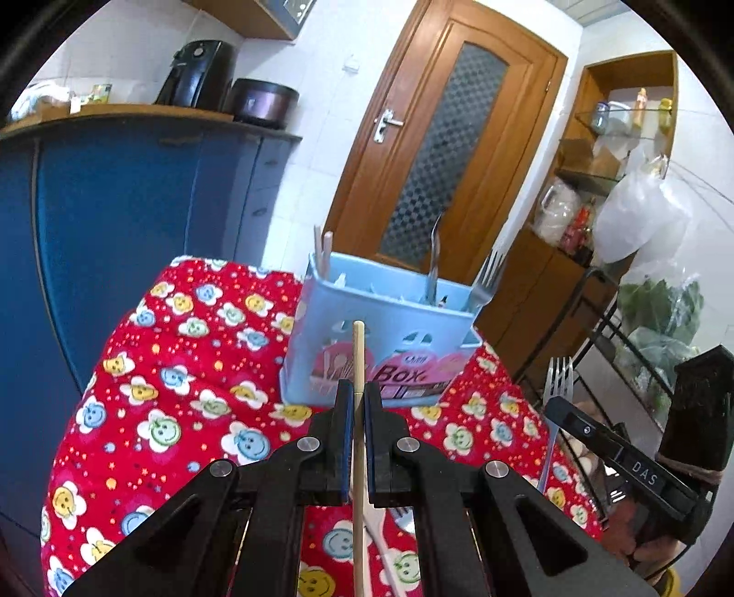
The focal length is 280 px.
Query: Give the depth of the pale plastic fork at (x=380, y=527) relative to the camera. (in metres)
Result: Somewhere near 0.173 metres.
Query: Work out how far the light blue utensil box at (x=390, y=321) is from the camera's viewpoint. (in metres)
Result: About 0.220 metres from the camera.
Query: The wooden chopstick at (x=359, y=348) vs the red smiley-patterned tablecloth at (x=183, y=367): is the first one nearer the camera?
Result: Yes
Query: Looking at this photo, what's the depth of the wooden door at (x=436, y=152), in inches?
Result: Close to 46.3 inches.
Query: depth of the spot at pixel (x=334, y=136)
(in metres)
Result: About 1.179 metres from the camera.
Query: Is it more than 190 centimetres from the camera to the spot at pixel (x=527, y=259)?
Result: No
